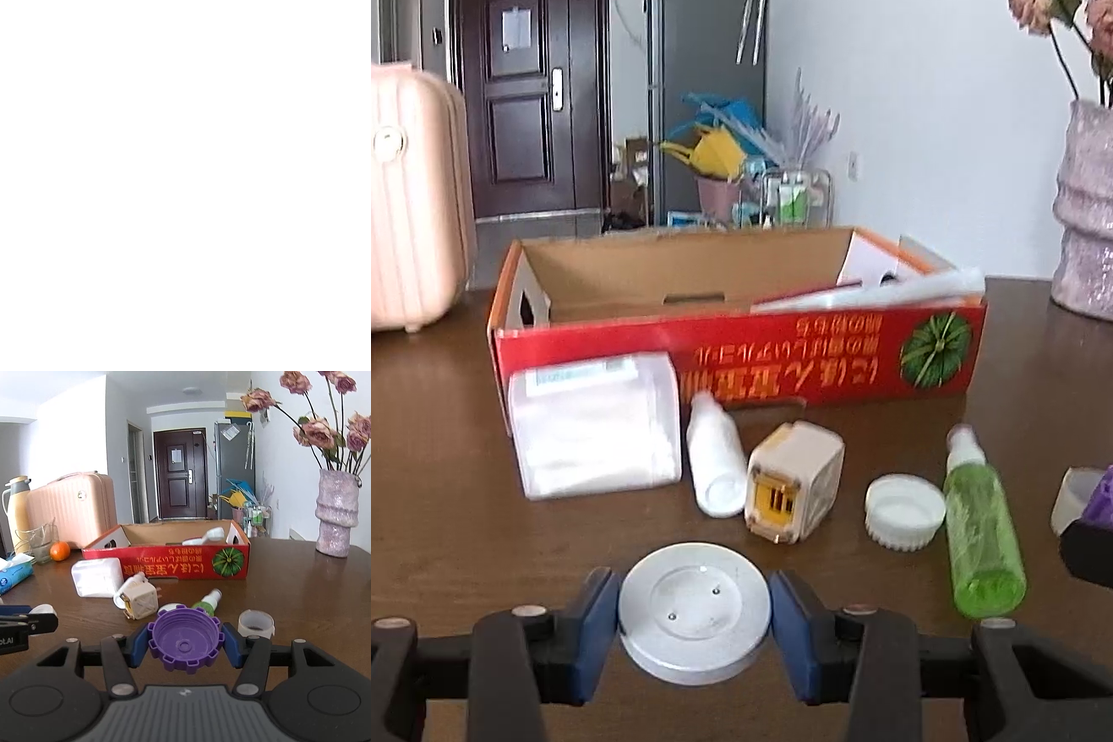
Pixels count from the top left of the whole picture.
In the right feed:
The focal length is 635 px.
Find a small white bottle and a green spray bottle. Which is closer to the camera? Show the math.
Small white bottle: pixel (714, 461), depth ~ 30.9 cm
Green spray bottle: pixel (979, 533), depth ~ 25.9 cm
Comparison: 25.9 < 30.9
Closer: green spray bottle
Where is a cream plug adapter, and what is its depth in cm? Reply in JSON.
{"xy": [793, 491], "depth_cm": 28.1}
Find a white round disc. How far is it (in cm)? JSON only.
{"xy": [692, 610], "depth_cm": 14.4}
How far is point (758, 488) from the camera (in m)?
0.291
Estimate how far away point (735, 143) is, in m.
2.448
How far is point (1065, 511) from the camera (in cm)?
28.7
